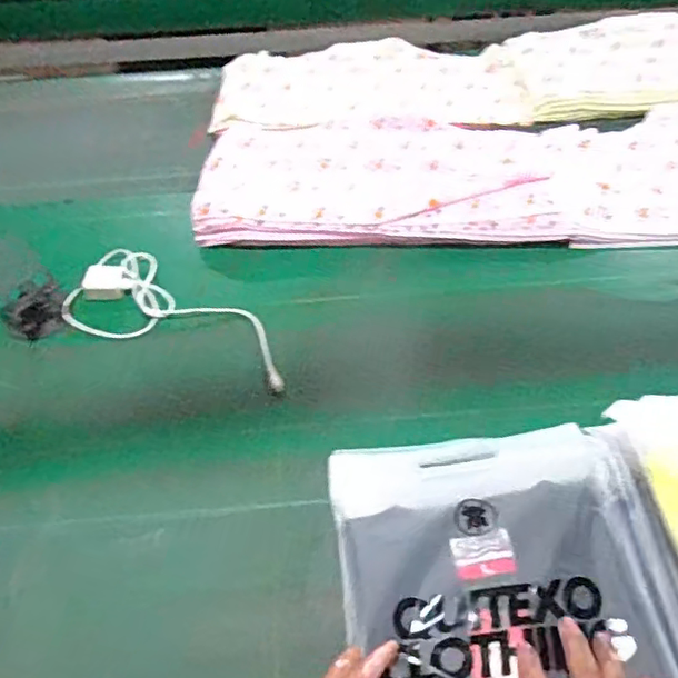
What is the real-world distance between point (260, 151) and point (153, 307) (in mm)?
304

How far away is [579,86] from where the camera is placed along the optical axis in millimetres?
1066

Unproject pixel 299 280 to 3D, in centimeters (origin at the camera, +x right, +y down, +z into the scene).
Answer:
(-5.2, -7.7, 85.5)

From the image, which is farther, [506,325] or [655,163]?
[655,163]

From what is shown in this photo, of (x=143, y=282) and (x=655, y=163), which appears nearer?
(x=143, y=282)

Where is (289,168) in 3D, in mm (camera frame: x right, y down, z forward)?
(-70, -243, 926)

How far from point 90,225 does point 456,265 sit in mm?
542

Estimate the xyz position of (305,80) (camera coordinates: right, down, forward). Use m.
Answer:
(-0.060, -0.457, 1.152)

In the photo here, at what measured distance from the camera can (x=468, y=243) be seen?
84.6 cm

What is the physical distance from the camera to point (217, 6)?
6.176 ft

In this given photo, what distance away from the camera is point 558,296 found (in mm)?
831

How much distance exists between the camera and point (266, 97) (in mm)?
1112

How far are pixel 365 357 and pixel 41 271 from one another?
1.335 feet

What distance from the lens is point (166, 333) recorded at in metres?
0.778

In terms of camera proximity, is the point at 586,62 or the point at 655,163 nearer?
the point at 655,163

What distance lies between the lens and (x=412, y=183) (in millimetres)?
890

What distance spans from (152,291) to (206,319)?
0.082m

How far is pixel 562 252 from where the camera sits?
33.32 inches

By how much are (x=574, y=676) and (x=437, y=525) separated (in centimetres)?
16.0

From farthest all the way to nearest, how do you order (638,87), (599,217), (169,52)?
1. (169,52)
2. (638,87)
3. (599,217)

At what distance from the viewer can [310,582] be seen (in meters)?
0.588

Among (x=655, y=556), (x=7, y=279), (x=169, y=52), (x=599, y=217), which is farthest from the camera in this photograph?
(x=169, y=52)

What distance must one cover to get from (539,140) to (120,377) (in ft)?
2.191
